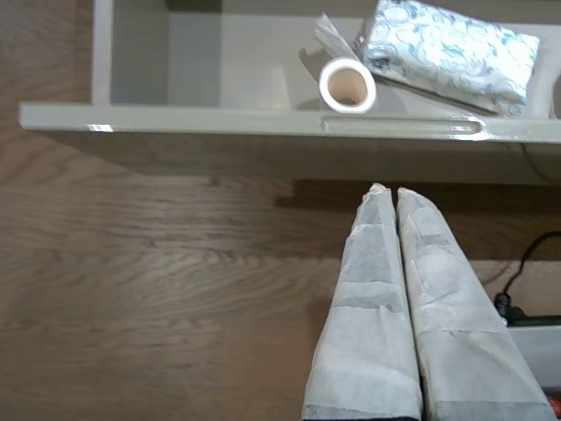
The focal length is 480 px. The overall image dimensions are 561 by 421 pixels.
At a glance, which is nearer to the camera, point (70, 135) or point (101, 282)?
point (70, 135)

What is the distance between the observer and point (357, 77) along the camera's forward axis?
1.604ft

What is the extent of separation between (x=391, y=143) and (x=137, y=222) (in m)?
0.715

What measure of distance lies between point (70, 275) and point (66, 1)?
1.806ft

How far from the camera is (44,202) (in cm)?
101.4

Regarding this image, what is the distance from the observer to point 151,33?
1.795ft

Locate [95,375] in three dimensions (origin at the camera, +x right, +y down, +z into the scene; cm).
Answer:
(-35.1, 31.8, 97.2)

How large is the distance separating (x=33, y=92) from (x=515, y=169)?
0.930 meters

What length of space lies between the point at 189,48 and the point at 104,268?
0.545 m

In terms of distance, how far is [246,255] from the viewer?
38.15 inches

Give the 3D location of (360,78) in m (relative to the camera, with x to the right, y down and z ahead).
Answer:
(0.081, -0.133, 0.488)

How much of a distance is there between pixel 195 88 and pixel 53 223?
55.8cm

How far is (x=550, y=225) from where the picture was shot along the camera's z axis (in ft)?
3.019

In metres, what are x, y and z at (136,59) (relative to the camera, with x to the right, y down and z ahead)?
(-0.138, -0.147, 0.503)

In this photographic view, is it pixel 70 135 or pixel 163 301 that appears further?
pixel 163 301

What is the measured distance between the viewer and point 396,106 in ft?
1.895

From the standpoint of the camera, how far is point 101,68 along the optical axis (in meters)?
0.449

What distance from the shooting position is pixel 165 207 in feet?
3.260

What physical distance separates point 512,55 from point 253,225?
591 mm

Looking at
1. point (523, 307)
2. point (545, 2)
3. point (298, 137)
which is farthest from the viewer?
point (523, 307)

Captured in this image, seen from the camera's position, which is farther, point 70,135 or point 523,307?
point 523,307

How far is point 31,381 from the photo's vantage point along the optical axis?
3.220 ft

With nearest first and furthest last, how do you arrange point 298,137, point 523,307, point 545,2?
point 298,137 → point 545,2 → point 523,307
